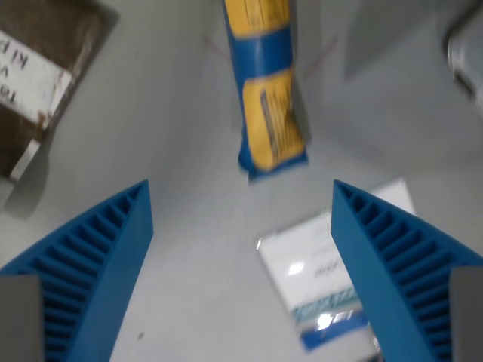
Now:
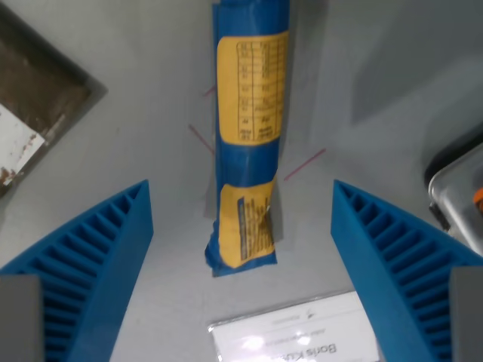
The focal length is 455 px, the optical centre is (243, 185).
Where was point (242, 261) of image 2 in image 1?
[274, 158]
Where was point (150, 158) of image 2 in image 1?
[171, 78]
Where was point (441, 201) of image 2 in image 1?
[462, 65]
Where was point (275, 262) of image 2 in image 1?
[306, 161]
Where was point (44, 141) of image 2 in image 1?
[71, 78]
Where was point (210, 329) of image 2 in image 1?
[258, 244]
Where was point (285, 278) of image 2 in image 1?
[321, 181]
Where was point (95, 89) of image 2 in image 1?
[108, 13]
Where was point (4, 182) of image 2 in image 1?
[42, 127]
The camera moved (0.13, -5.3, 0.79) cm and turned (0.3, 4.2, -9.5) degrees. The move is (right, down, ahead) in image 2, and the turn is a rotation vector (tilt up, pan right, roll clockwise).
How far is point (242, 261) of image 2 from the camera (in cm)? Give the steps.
In image 1: (274, 158)
Lens distortion: small
Corrected for the turn = (274, 158) rotated by (-0.3, -4.2, 9.5) degrees = (245, 163)
Disparity in y = 163 - 261 = -98 px
Pixels from centre = 163 - 185 = -22 px
Depth = (focal length * move down - pixels from centre * move ahead) / disparity = (455 * (-5.3) - (-22) * 0.79) / (-98) = (-2411.5 - (-17.38)) / (-98) = -2394.12 / (-98) = 24.4 cm
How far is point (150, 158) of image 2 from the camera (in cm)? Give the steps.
In image 1: (171, 78)
Lens distortion: small
Corrected for the turn = (171, 78) rotated by (-0.3, -4.2, 9.5) degrees = (155, 66)
Disparity in y = 66 - 158 = -92 px
Pixels from centre = 66 - 185 = -119 px
Depth = (focal length * move down - pixels from centre * move ahead) / disparity = (455 * (-5.3) - (-119) * 0.79) / (-92) = (-2411.5 - (-94.01)) / (-92) = -2317.49 / (-92) = 25.2 cm
